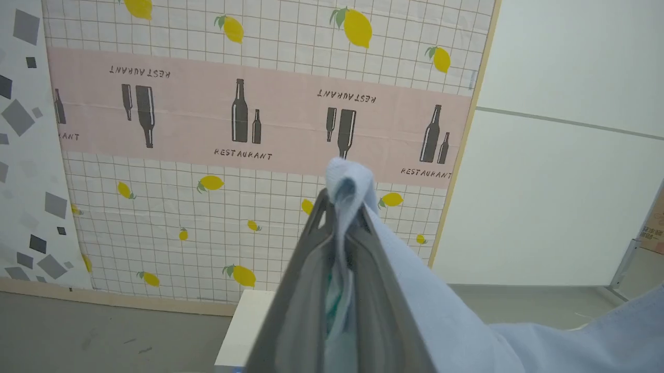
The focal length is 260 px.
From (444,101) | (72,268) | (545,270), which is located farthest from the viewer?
(545,270)

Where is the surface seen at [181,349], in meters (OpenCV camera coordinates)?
(-0.501, 0.583, 0.814)

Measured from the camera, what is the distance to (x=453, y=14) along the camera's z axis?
0.698 m

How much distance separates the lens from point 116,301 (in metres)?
0.916

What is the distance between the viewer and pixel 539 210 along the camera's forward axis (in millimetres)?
1116

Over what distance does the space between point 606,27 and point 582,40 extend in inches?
4.52

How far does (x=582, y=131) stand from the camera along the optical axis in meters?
1.018

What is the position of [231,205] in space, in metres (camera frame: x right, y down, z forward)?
(-0.327, 0.096, 0.823)

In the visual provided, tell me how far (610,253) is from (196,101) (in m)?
2.019

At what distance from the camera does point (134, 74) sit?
676mm

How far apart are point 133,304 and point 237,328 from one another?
487 millimetres

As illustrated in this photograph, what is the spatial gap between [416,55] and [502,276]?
45.36 inches

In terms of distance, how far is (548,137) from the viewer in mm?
1013

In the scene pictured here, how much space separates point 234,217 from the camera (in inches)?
32.93

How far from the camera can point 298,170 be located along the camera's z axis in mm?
801

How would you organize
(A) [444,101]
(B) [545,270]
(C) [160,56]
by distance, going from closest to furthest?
(C) [160,56]
(A) [444,101]
(B) [545,270]

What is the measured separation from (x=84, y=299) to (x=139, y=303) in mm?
213

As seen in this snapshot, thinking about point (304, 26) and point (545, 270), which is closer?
point (304, 26)

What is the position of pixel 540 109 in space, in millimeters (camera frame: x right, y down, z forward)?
(837, -269, 983)

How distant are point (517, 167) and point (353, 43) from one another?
0.866 metres

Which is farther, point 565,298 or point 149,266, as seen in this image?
point 565,298

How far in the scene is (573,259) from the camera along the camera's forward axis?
1227 millimetres

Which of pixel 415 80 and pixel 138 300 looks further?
pixel 138 300
